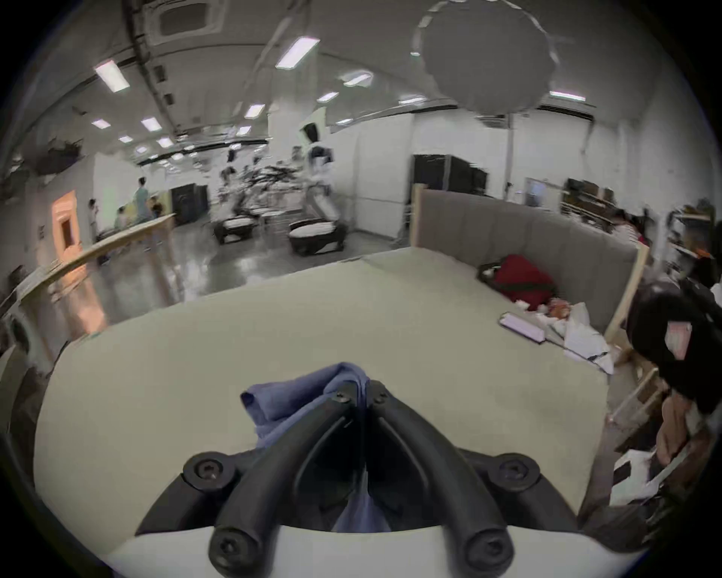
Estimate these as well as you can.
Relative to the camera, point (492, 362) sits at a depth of 44 cm.
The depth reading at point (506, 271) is 72 cm.
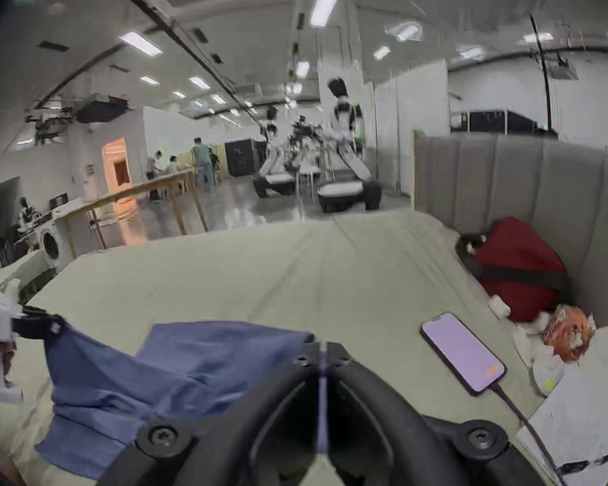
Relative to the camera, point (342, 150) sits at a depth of 227 cm.
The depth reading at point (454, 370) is 24 cm.
